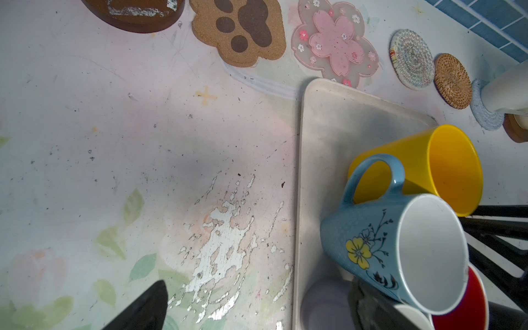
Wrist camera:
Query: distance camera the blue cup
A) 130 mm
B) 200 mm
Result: A
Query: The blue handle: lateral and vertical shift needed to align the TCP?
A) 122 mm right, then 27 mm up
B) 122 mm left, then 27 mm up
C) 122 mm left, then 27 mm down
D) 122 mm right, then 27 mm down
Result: A
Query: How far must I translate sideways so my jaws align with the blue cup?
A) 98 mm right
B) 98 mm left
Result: A
